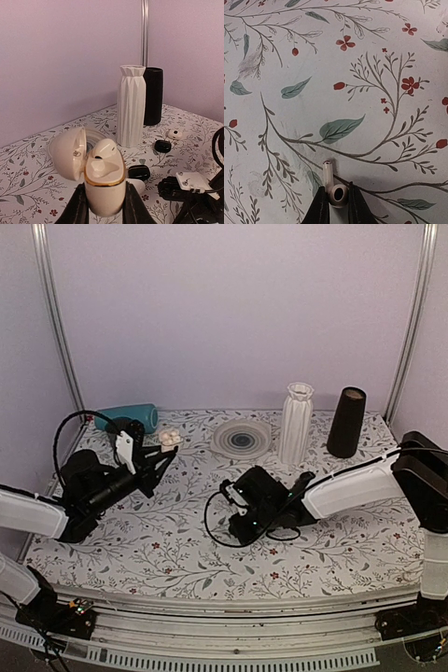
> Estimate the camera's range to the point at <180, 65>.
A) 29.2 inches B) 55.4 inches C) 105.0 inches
A) 29.2 inches
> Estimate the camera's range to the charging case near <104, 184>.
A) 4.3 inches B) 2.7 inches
B) 2.7 inches
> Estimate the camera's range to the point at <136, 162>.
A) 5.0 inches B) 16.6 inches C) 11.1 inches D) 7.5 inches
B) 16.6 inches
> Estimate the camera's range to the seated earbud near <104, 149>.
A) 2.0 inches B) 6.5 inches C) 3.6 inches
C) 3.6 inches
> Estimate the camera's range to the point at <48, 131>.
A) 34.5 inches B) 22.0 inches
B) 22.0 inches
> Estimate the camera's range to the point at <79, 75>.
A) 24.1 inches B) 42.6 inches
A) 24.1 inches
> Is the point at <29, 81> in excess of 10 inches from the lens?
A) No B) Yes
B) Yes
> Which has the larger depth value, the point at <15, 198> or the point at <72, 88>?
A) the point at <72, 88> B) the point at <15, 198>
A) the point at <72, 88>
